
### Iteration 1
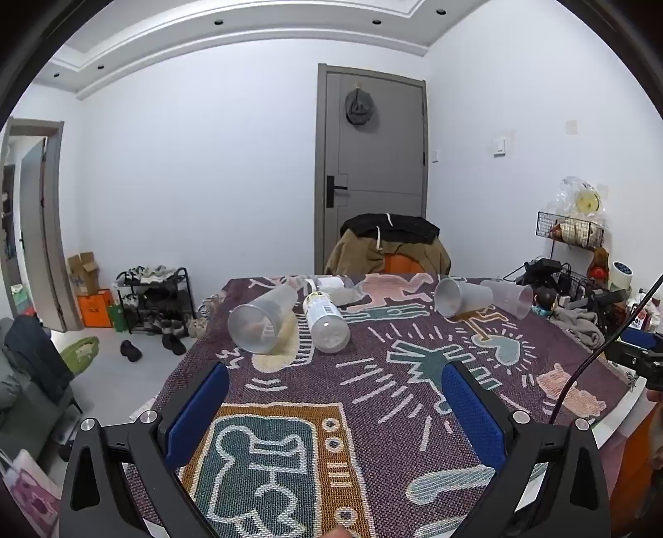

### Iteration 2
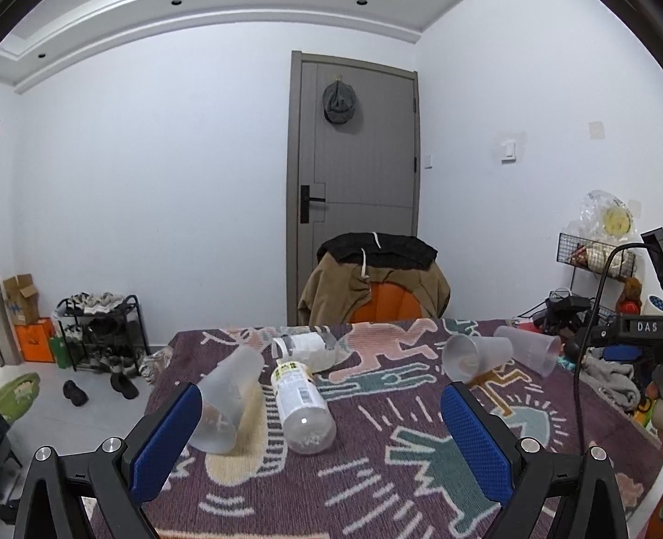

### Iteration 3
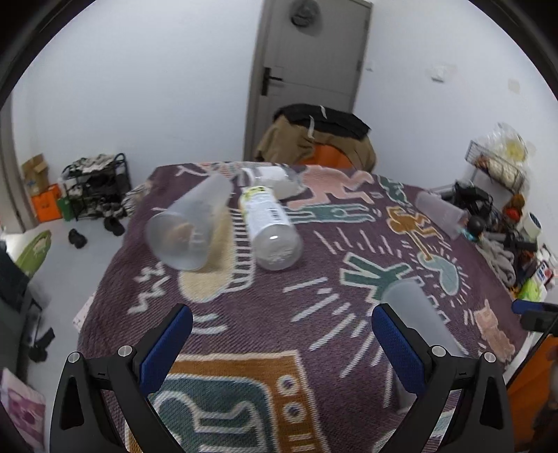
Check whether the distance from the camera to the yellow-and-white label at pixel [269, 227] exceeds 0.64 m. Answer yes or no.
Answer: no
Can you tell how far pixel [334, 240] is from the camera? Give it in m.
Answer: 0.36 m
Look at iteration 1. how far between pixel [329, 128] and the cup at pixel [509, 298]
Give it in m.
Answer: 1.66 m
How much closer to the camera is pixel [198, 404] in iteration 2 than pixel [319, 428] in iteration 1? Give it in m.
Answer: 0.17 m
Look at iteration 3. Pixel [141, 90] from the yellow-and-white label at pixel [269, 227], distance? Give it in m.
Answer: 1.70 m
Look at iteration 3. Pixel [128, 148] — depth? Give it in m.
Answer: 1.30 m
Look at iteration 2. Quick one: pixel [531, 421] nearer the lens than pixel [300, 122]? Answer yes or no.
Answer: yes
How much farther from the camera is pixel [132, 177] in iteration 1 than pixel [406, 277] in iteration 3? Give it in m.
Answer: 1.13 m
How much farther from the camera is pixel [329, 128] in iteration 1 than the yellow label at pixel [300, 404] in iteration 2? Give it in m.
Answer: 1.29 m
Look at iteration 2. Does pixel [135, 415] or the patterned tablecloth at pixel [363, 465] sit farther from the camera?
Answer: pixel [135, 415]
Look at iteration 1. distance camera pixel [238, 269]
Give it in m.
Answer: 1.86 m
